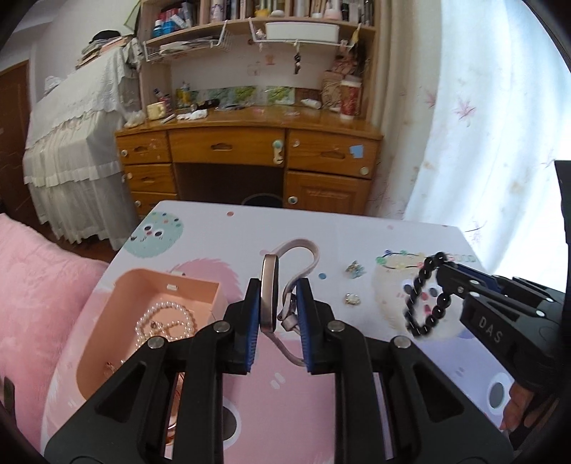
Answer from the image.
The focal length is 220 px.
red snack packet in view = No
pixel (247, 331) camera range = 0.077 m
